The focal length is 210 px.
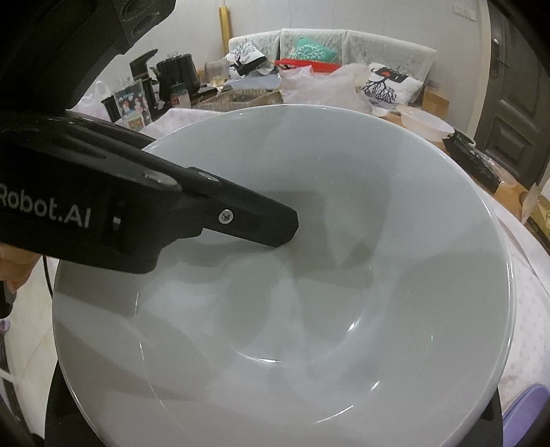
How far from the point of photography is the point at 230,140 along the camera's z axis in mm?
87

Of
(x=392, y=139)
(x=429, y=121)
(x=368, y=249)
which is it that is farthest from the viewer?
(x=429, y=121)

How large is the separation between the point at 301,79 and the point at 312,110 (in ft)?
1.017

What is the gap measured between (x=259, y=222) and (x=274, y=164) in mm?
31

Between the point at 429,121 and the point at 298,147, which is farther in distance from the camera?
the point at 429,121

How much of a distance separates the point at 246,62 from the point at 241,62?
0.058m

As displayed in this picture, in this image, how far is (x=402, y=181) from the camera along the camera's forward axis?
0.072 meters

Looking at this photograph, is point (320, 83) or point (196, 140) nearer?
point (196, 140)

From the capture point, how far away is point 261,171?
0.095 metres

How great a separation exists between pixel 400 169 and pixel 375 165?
0.011 meters

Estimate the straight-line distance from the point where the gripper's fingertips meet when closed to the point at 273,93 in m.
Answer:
0.414

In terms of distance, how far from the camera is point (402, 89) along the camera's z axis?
2.786 feet

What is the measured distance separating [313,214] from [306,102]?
0.310 metres

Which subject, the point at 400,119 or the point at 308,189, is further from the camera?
the point at 400,119

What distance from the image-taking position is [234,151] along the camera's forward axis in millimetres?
90

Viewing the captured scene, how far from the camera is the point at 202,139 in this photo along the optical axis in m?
0.081

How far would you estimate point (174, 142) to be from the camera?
7.5cm

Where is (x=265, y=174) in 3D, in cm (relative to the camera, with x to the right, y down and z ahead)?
(-0.4, -2.8, 9.6)

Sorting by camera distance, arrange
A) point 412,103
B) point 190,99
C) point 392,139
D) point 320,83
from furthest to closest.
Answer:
point 412,103 → point 190,99 → point 320,83 → point 392,139

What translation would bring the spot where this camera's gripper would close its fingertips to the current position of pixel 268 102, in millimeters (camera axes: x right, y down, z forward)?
(-12, -306, 246)

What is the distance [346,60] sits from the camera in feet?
3.471

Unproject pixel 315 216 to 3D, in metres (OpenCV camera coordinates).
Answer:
(0.020, -0.008, 0.101)

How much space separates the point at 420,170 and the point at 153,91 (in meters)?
0.746

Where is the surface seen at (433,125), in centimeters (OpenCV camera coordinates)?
(37.2, -25.3, 33.9)

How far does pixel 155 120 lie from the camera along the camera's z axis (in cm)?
45.6

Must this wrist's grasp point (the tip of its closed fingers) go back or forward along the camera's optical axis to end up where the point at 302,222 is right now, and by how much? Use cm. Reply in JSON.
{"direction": "back", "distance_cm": 2.6}

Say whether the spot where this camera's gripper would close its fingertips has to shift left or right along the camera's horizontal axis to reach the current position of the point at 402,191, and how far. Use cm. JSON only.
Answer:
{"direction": "right", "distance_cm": 5.1}
